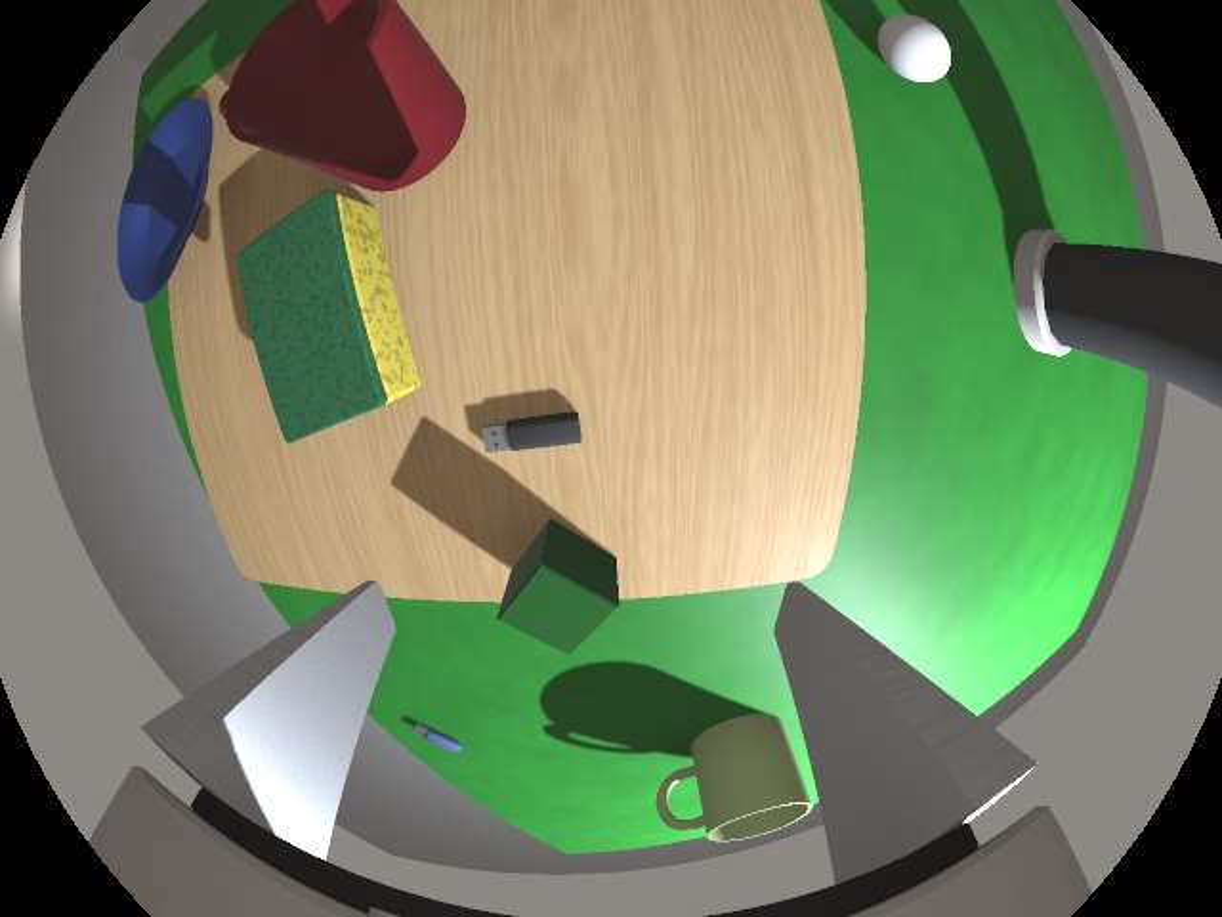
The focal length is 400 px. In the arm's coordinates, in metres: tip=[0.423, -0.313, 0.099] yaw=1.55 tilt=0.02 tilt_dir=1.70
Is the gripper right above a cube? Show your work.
Cube: at (560, 589)
Spot straight below the gripper: (586, 470)
Offset right in the image ≈ -0.011 m
Offset up in the image ≈ -0.037 m
Image right, in the arm's axes = (cos(yaw), sin(yaw)) = (cos(1.55), sin(1.55)) = (0.021, 1.000)
Image up, in the arm's axes = (-sin(yaw), cos(yaw)) = (-1.000, 0.021)
Move = offset right * image right + offset up * image up = -0.011 * (0.021, 1.000) + (-0.037) * (-1.000, 0.021) = (0.037, -0.012) m
Goal = tip + move = (0.423, -0.313) + (0.037, -0.012) = (0.460, -0.325) m
Length of the move = sqrt(0.037^2 + (-0.012)^2) = 0.039 m
Lined up (within 0.02 m)? 0.039 >= 0.02, so no
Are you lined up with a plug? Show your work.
Plug: at (533, 432)
Spot straight below the gripper: (586, 470)
Offset right in the image ≈ -0.022 m
Offset up in the image ≈ 0.022 m
Image right, in the arm's axes = (cos(yaw), sin(yaw)) = (cos(1.55), sin(1.55)) = (0.021, 1.000)
Image up, in the arm's axes = (-sin(yaw), cos(yaw)) = (-1.000, 0.021)
Move = offset right * image right + offset up * image up = -0.022 * (0.021, 1.000) + 0.022 * (-1.000, 0.021) = (-0.022, -0.022) m
Goal = tip + move = (0.423, -0.313) + (-0.022, -0.022) = (0.401, -0.335) m
Length of the move = sqrt((-0.022)^2 + (-0.022)^2) = 0.031 m
Lined up (within 0.02 m)? 0.031 >= 0.02, so no
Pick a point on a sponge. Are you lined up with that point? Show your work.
Sponge: at (325, 316)
Spot straight below the gripper: (586, 470)
Offset right in the image ≈ -0.098 m
Offset up in the image ≈ 0.081 m
Image right, in the arm's axes = (cos(yaw), sin(yaw)) = (cos(1.55), sin(1.55)) = (0.021, 1.000)
Image up, in the arm's axes = (-sin(yaw), cos(yaw)) = (-1.000, 0.021)
Move = offset right * image right + offset up * image up = -0.098 * (0.021, 1.000) + 0.081 * (-1.000, 0.021) = (-0.083, -0.096) m
Goal = tip + move = (0.423, -0.313) + (-0.083, -0.096) = (0.340, -0.409) m
Length of the move = sqrt((-0.083)^2 + (-0.096)^2) = 0.127 m
Lined up (within 0.02 m)? 0.127 >= 0.02, so no
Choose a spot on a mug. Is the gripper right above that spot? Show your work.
Mug: at (365, 113)
Spot straight below the gripper: (586, 470)
Offset right in the image ≈ -0.065 m
Offset up in the image ≈ 0.146 m
Image right, in the arm's axes = (cos(yaw), sin(yaw)) = (cos(1.55), sin(1.55)) = (0.021, 1.000)
Image up, in the arm's axes = (-sin(yaw), cos(yaw)) = (-1.000, 0.021)
Move = offset right * image right + offset up * image up = -0.065 * (0.021, 1.000) + 0.146 * (-1.000, 0.021) = (-0.147, -0.062) m
Goal = tip + move = (0.423, -0.313) + (-0.147, -0.062) = (0.276, -0.375) m
Length of the move = sqrt((-0.147)^2 + (-0.062)^2) = 0.160 m
Lined up (within 0.02 m)? 0.160 >= 0.02, so no
